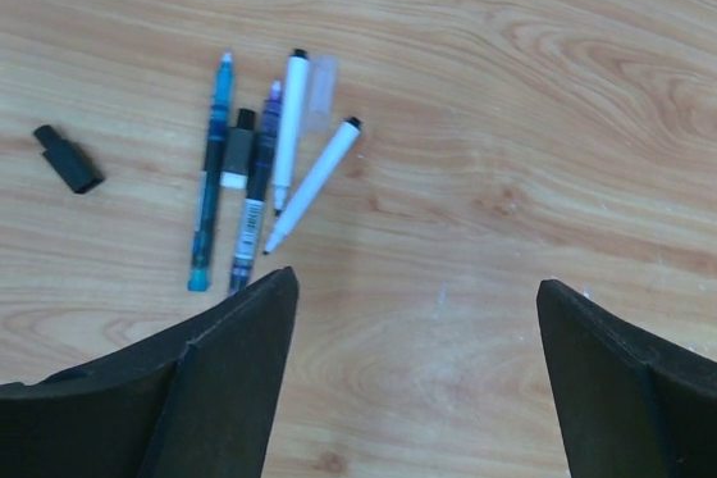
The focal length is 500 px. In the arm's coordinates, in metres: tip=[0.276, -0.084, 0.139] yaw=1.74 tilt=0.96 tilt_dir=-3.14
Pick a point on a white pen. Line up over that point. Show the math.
White pen: at (348, 132)
Where the gripper would land: (364, 272)
Error right in the image ≈ -0.012 m
Error up in the image ≈ 0.073 m
Image right, in the arm's axes = (cos(yaw), sin(yaw)) = (cos(1.74), sin(1.74)) = (-0.168, 0.986)
Image up, in the arm's axes = (-sin(yaw), cos(yaw)) = (-0.986, -0.168)
Move = error right × image right + error up × image up = -0.012 × (-0.168, 0.986) + 0.073 × (-0.986, -0.168) = (-0.070, -0.024) m
Target = tip + move = (0.276, -0.084) + (-0.070, -0.024) = (0.206, -0.108) m
Length of the move = √((-0.070)² + (-0.024)²) = 0.074 m
Lined up to begin with (within 0.02 m)? 0.074 ≥ 0.02, so no
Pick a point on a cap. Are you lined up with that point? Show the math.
Cap: at (67, 158)
Where the gripper would land: (364, 272)
Error right in the image ≈ -0.142 m
Error up in the image ≈ 0.051 m
Image right, in the arm's axes = (cos(yaw), sin(yaw)) = (cos(1.74), sin(1.74)) = (-0.168, 0.986)
Image up, in the arm's axes = (-sin(yaw), cos(yaw)) = (-0.986, -0.168)
Move = error right × image right + error up × image up = -0.142 × (-0.168, 0.986) + 0.051 × (-0.986, -0.168) = (-0.026, -0.149) m
Target = tip + move = (0.276, -0.084) + (-0.026, -0.149) = (0.250, -0.233) m
Length of the move = √((-0.026)² + (-0.149)²) = 0.151 m
Lined up (within 0.02 m)? 0.151 ≥ 0.02, so no
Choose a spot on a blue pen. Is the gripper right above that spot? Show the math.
Blue pen: at (223, 83)
Where the gripper would land: (364, 272)
Error right in the image ≈ -0.075 m
Error up in the image ≈ 0.093 m
Image right, in the arm's axes = (cos(yaw), sin(yaw)) = (cos(1.74), sin(1.74)) = (-0.168, 0.986)
Image up, in the arm's axes = (-sin(yaw), cos(yaw)) = (-0.986, -0.168)
Move = error right × image right + error up × image up = -0.075 × (-0.168, 0.986) + 0.093 × (-0.986, -0.168) = (-0.079, -0.090) m
Target = tip + move = (0.276, -0.084) + (-0.079, -0.090) = (0.197, -0.174) m
Length of the move = √((-0.079)² + (-0.090)²) = 0.120 m
Lined up (within 0.02 m)? 0.120 ≥ 0.02, so no
